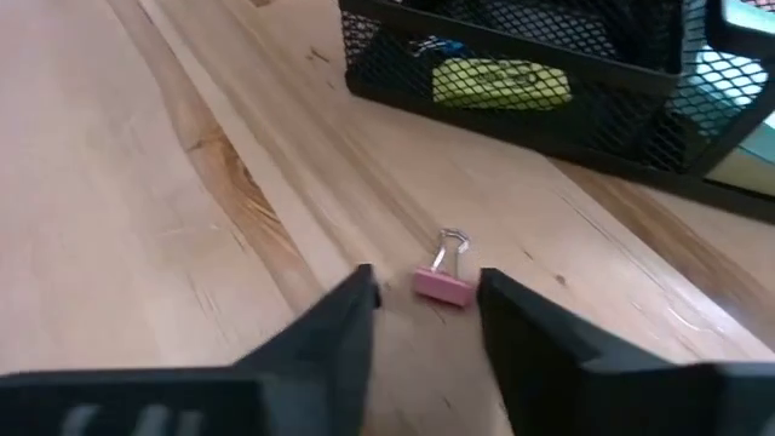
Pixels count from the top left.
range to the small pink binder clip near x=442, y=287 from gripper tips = 0.6 cm.
